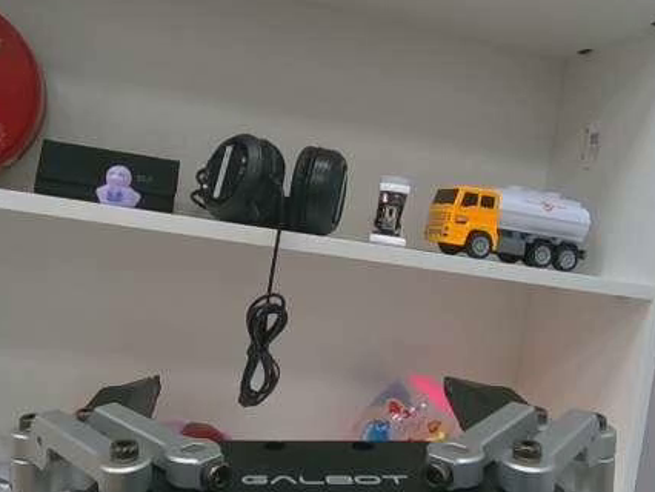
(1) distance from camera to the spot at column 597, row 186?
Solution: Looks like 86.0 centimeters.
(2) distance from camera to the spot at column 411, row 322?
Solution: Looks like 92.2 centimeters.
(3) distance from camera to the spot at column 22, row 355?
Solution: Looks like 78.0 centimeters.
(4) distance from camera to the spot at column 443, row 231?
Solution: Looks like 75.3 centimeters.
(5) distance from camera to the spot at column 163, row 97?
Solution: Looks like 81.0 centimeters.
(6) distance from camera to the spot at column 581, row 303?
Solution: Looks like 85.5 centimeters.
